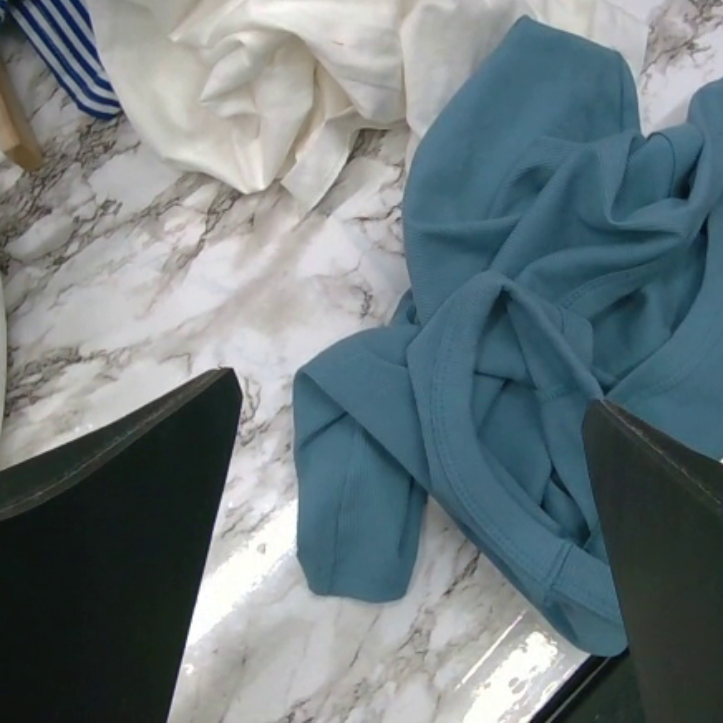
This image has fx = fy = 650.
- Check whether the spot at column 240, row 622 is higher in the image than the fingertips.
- No.
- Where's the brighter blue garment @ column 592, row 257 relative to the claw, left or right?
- Should be right.
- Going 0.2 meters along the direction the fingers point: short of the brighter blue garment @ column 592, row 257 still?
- No.
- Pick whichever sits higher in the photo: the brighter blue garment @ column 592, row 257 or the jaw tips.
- The brighter blue garment @ column 592, row 257 is higher in the photo.
